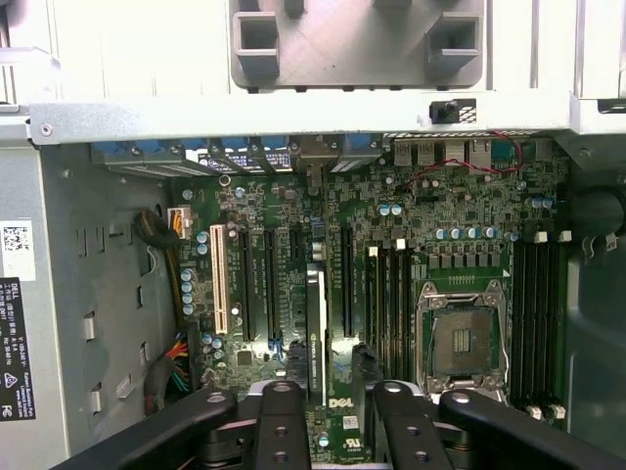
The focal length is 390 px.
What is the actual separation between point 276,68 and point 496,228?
0.220 meters

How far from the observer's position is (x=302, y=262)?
31.4cm

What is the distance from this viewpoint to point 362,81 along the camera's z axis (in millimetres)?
318

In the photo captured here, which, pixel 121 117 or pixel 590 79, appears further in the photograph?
pixel 590 79

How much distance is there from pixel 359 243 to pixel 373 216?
0.024 meters

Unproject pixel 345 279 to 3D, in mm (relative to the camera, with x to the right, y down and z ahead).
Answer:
(27, 32, 313)

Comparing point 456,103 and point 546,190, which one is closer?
point 456,103

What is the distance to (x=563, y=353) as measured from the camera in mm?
326

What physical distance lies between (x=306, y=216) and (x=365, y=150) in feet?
0.388

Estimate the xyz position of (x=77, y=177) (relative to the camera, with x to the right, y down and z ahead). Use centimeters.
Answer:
(-11.5, -3.0, 18.7)

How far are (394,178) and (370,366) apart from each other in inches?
8.01

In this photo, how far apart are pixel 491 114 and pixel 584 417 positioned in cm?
28.8

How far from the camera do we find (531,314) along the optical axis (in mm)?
320

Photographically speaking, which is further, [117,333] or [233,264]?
[233,264]

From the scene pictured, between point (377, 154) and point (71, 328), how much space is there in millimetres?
172

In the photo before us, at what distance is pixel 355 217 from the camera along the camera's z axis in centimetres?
31.2

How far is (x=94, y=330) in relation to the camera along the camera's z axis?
0.198 meters

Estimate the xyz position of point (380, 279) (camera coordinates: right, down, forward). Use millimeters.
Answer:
(54, 32, 305)

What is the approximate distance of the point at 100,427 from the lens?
19.9 centimetres

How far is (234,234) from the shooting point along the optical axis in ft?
0.986

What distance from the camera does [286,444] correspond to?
7.9 cm

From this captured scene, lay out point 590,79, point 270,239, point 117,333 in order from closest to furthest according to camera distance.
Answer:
point 117,333
point 270,239
point 590,79

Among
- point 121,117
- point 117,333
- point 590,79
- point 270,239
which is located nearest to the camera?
point 121,117
